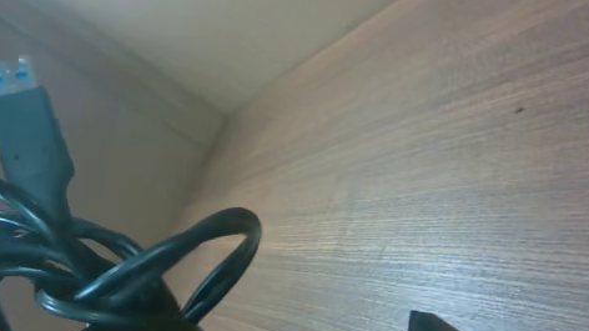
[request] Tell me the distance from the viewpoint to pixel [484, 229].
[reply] Around 10.5 in
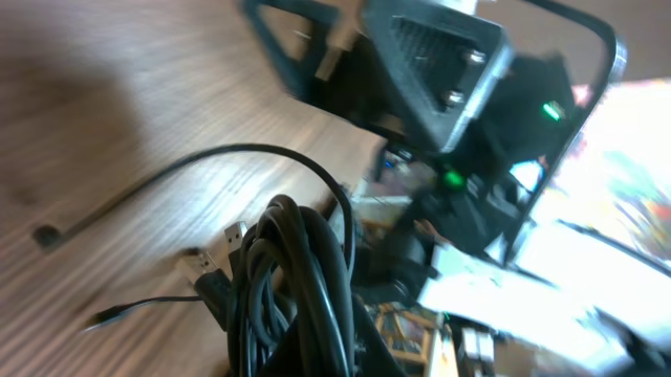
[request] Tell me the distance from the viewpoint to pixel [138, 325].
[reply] Around 9.7 in
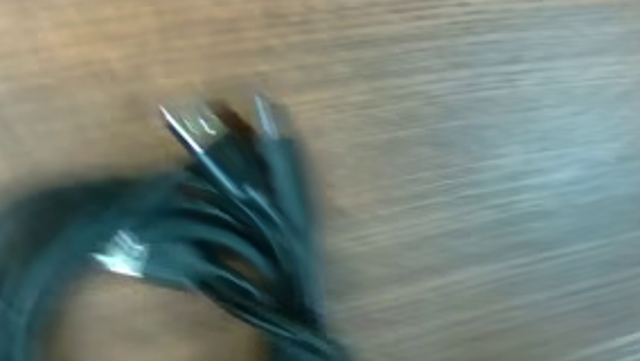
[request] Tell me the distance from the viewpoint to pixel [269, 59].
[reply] Around 8.5 in
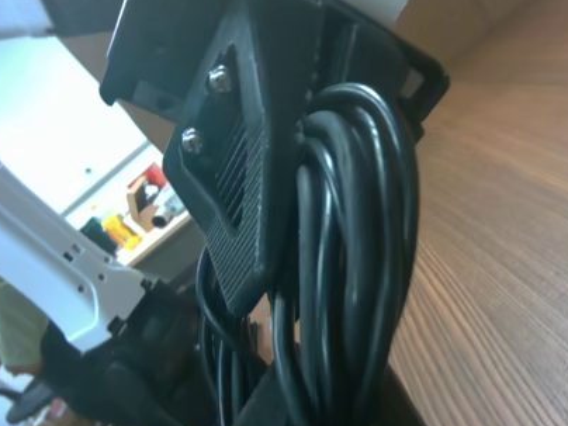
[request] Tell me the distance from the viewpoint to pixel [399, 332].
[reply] Around 15.6 in
